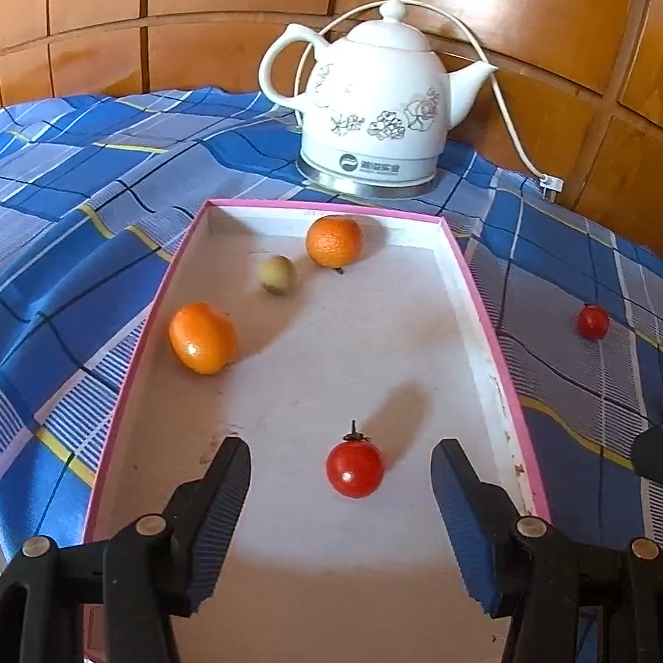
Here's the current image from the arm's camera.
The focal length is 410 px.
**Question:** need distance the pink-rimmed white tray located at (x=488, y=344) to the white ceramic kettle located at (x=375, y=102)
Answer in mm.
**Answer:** Approximately 238 mm

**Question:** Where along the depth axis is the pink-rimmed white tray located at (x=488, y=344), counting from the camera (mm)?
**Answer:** Approximately 220 mm

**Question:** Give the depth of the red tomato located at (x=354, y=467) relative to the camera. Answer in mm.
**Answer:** Approximately 163 mm

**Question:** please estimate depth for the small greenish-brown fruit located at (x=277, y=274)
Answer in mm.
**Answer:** Approximately 256 mm

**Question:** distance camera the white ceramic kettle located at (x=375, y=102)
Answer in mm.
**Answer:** Approximately 315 mm

